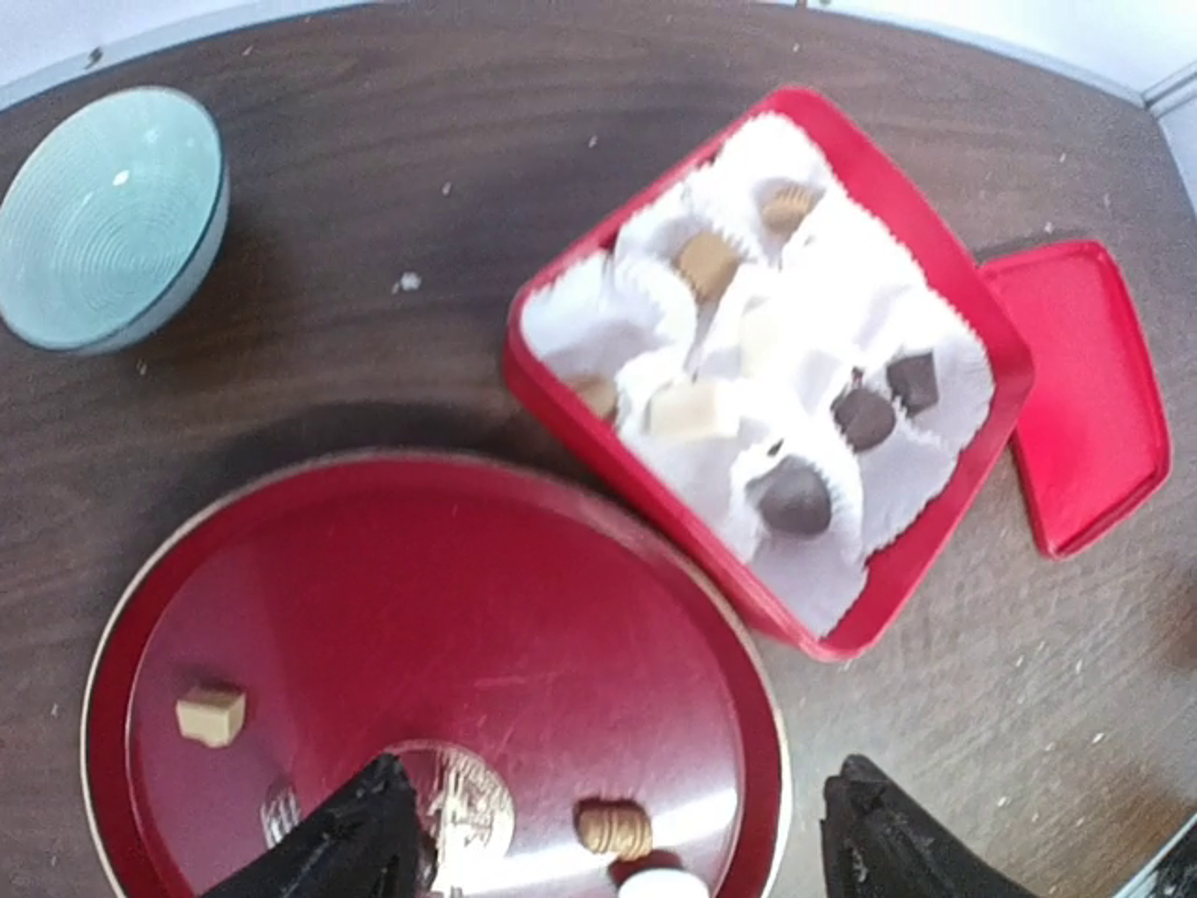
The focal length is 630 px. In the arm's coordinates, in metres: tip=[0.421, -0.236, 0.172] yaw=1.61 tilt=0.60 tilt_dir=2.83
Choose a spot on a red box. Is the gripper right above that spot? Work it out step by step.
Red box: pixel (874, 182)
Where the gripper would land: (531, 652)
Gap right in the picture ~ 0.147 m
Gap up in the picture ~ 0.208 m
Picture right, in the arm's axes = (cos(yaw), sin(yaw)) = (cos(1.61), sin(1.61)) = (-0.039, 0.999)
Picture up, in the arm's axes = (-sin(yaw), cos(yaw)) = (-0.999, -0.039)
Move = gap right * picture right + gap up * picture up = 0.147 * (-0.039, 0.999) + 0.208 * (-0.999, -0.039) = (-0.214, 0.139) m
Goal = tip + move = (0.421, -0.236) + (-0.214, 0.139) = (0.207, -0.097) m
Length of the move = sqrt((-0.214)**2 + 0.139**2) = 0.255 m
Lined up (within 0.02 m)? 0.255 >= 0.02, so no
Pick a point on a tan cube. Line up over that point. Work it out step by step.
Tan cube: pixel (210, 715)
Where the gripper would land: (531, 652)
Gap right in the picture ~ -0.128 m
Gap up in the picture ~ -0.027 m
Picture right, in the arm's axes = (cos(yaw), sin(yaw)) = (cos(1.61), sin(1.61)) = (-0.039, 0.999)
Picture up, in the arm's axes = (-sin(yaw), cos(yaw)) = (-0.999, -0.039)
Move = gap right * picture right + gap up * picture up = -0.128 * (-0.039, 0.999) + (-0.027) * (-0.999, -0.039) = (0.032, -0.127) m
Goal = tip + move = (0.421, -0.236) + (0.032, -0.127) = (0.453, -0.363) m
Length of the move = sqrt(0.032**2 + (-0.127)**2) = 0.131 m
Lined up before the move (within 0.02 m)? 0.131 >= 0.02, so no
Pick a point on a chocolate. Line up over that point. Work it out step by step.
Chocolate: pixel (911, 375)
Where the gripper would land: (531, 652)
Gap right in the picture ~ 0.172 m
Gap up in the picture ~ 0.121 m
Picture right, in the arm's axes = (cos(yaw), sin(yaw)) = (cos(1.61), sin(1.61)) = (-0.039, 0.999)
Picture up, in the arm's axes = (-sin(yaw), cos(yaw)) = (-0.999, -0.039)
Move = gap right * picture right + gap up * picture up = 0.172 * (-0.039, 0.999) + 0.121 * (-0.999, -0.039) = (-0.128, 0.167) m
Goal = tip + move = (0.421, -0.236) + (-0.128, 0.167) = (0.293, -0.069) m
Length of the move = sqrt((-0.128)**2 + 0.167**2) = 0.210 m
Lined up before the move (within 0.02 m)? 0.210 >= 0.02, so no
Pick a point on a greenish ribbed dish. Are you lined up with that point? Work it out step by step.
Greenish ribbed dish: pixel (115, 214)
Where the gripper would land: (531, 652)
Gap right in the picture ~ -0.198 m
Gap up in the picture ~ 0.179 m
Picture right, in the arm's axes = (cos(yaw), sin(yaw)) = (cos(1.61), sin(1.61)) = (-0.039, 0.999)
Picture up, in the arm's axes = (-sin(yaw), cos(yaw)) = (-0.999, -0.039)
Move = gap right * picture right + gap up * picture up = -0.198 * (-0.039, 0.999) + 0.179 * (-0.999, -0.039) = (-0.171, -0.205) m
Goal = tip + move = (0.421, -0.236) + (-0.171, -0.205) = (0.250, -0.441) m
Length of the move = sqrt((-0.171)**2 + (-0.205)**2) = 0.267 m
Lined up (within 0.02 m)? 0.267 >= 0.02, so no
